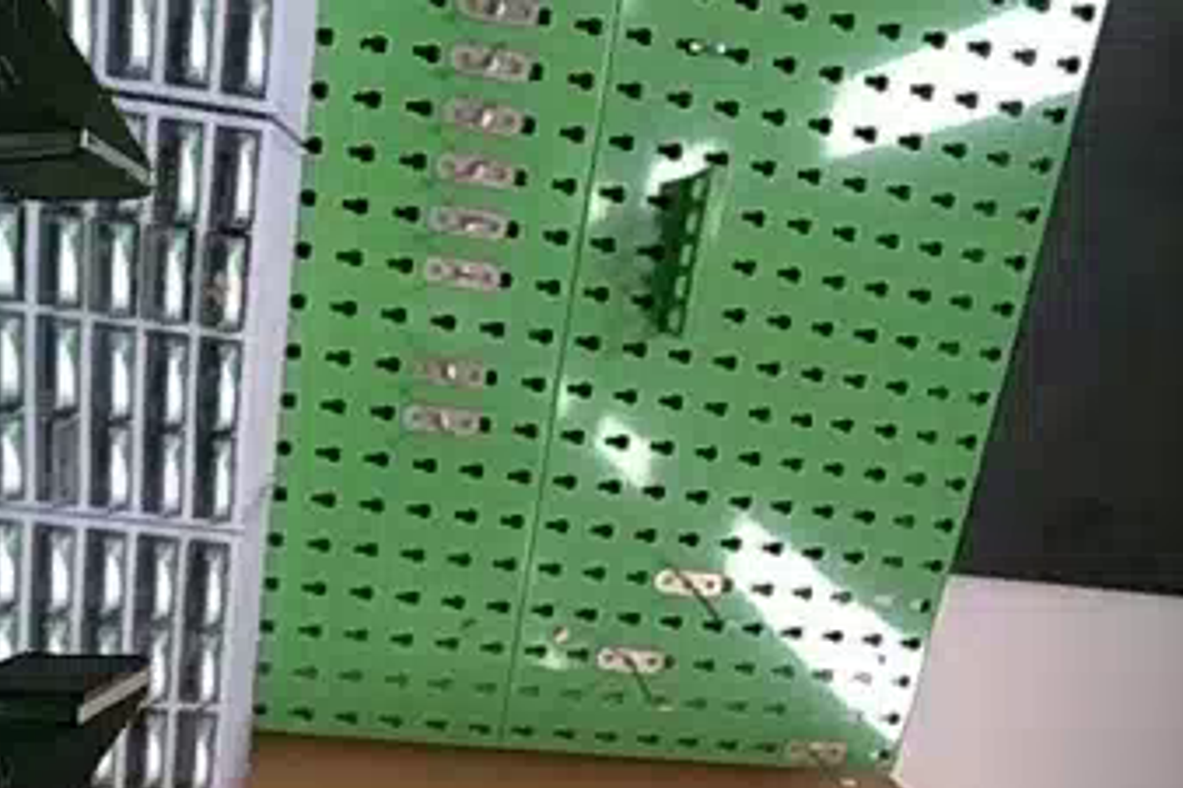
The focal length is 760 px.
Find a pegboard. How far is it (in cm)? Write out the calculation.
Position in the image: (621, 569)
Opposite edges: (296, 338), (994, 389)
Size in pixels = √((994 - 296)² + (389 - 338)²) = 700 px
True size ≈ 75.5 cm
Depth = focal length · true size / size in pixels = 760 · 75.5 / 700 = 82.0 cm
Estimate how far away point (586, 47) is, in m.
0.72
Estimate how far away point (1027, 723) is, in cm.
103.2
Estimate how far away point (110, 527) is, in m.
0.62
